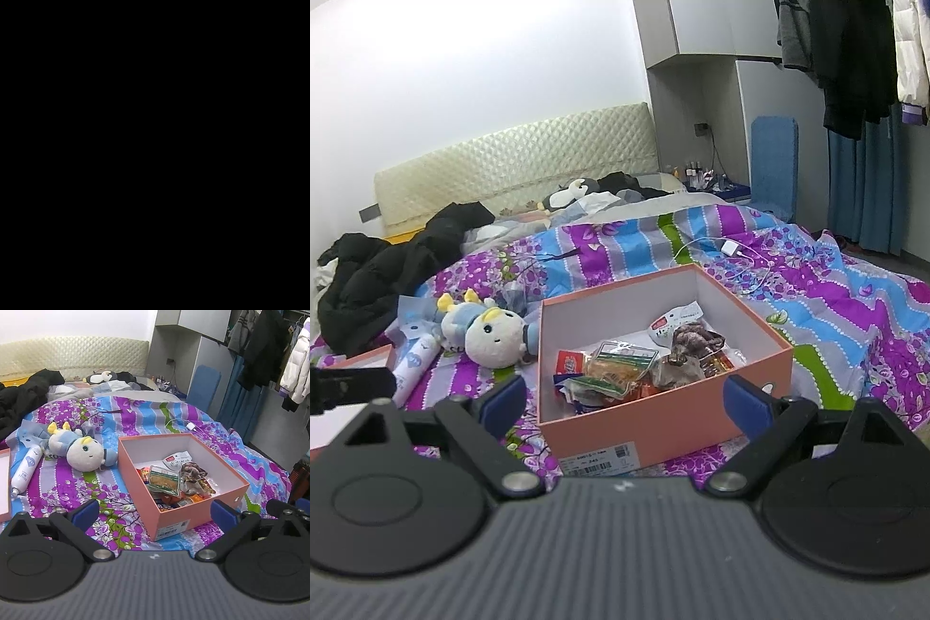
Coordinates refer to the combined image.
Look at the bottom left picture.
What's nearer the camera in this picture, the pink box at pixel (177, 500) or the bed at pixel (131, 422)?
Between the bed at pixel (131, 422) and the pink box at pixel (177, 500), the nearer to the camera turns out to be the pink box.
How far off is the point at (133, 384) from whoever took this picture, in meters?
The distance from the camera to the point at (133, 384) is 1.458 meters.
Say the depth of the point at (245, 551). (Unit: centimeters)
The estimated depth of the point at (245, 551) from the camera is 5.8 centimeters.
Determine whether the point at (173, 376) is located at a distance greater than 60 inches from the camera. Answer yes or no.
Yes.
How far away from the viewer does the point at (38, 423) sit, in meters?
The range from the camera to the point at (38, 423) is 0.605 meters.
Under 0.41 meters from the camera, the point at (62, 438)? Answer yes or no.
No.
